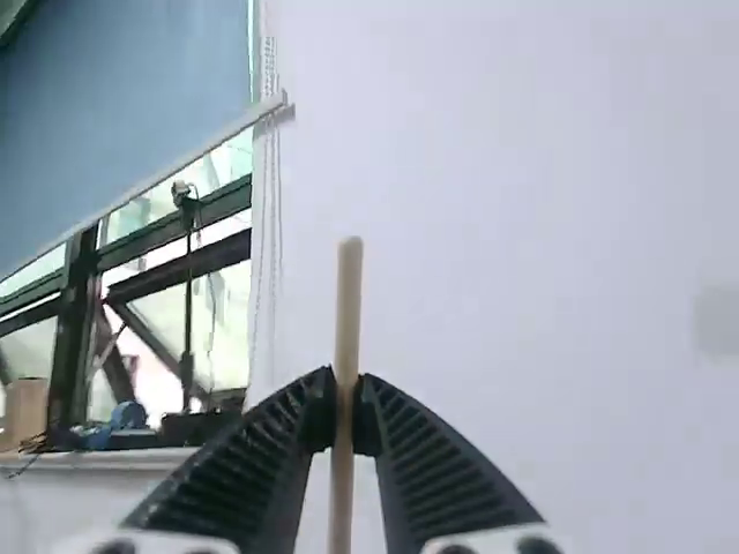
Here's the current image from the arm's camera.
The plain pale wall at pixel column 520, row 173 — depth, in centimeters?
56.4 cm.

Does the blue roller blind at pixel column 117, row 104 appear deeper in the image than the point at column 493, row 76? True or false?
True.

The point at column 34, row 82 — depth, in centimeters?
214.8 cm.

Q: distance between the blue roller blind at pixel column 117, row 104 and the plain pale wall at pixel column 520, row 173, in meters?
1.471 m.

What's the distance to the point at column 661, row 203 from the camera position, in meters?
0.473 m.

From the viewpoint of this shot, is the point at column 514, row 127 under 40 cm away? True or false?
False.

